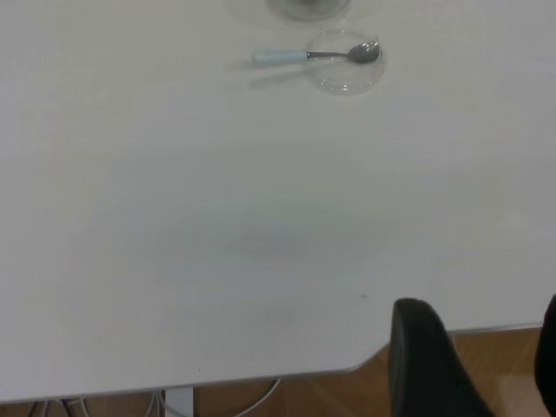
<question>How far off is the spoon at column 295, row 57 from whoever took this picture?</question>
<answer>Approximately 0.59 m</answer>
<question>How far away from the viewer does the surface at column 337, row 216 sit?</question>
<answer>Approximately 0.51 m</answer>
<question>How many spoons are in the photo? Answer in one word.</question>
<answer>One</answer>
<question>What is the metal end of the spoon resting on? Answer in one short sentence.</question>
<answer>The metal end of the spoon is resting on a small clear round dish.</answer>
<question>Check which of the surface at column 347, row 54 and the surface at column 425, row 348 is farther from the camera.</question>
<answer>The surface at column 347, row 54</answer>
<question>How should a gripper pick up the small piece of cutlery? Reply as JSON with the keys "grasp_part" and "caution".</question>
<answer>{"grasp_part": "the pale blue handle", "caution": "lift gently so the clear dish beneath is not knocked or dragged"}</answer>
